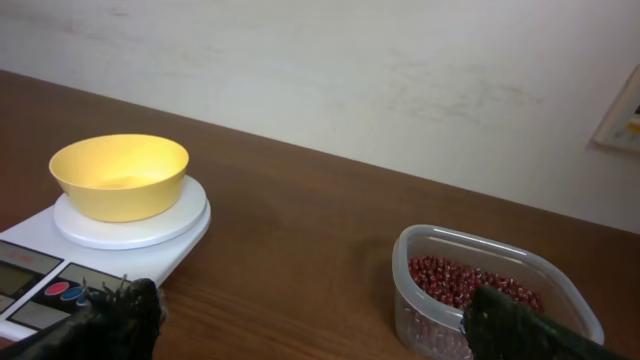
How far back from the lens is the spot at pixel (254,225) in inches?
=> 15.9
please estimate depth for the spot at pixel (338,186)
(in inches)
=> 21.0
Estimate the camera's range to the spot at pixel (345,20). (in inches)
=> 21.1
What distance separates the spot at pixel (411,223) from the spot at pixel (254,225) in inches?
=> 8.9
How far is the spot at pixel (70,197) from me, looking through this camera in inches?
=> 11.4
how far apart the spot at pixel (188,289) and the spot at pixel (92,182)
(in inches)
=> 6.2
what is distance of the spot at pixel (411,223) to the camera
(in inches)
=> 18.6
